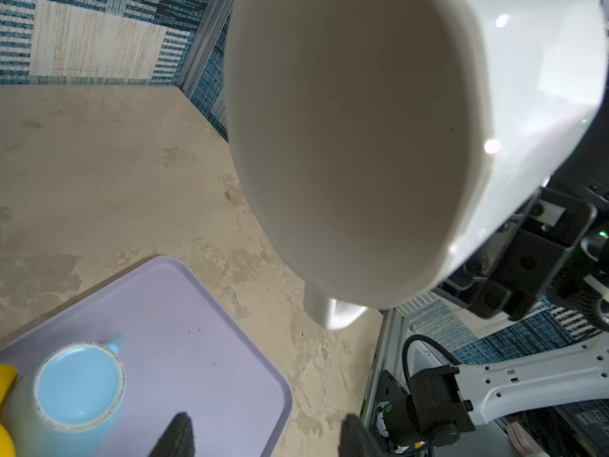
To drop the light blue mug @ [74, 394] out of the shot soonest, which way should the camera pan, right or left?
right

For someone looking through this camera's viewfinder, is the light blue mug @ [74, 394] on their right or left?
left

